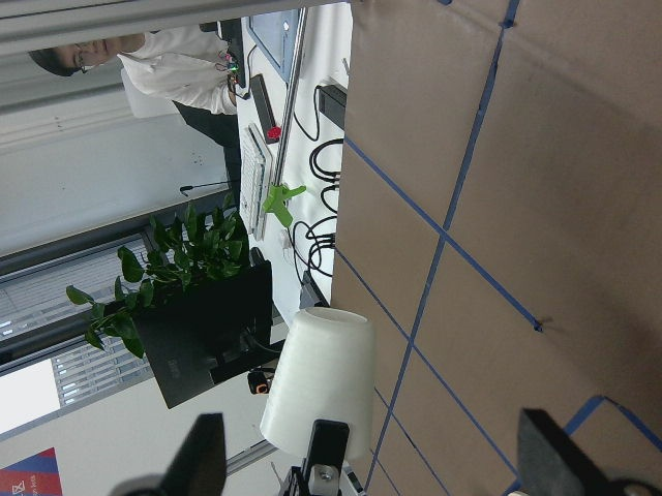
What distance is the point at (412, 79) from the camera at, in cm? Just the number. 54
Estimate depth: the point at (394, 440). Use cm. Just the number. 98
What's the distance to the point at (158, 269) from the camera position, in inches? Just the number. 114
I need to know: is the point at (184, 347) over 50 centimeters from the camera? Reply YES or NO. YES
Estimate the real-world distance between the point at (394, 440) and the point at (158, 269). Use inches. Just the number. 89
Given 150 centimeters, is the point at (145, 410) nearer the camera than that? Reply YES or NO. NO
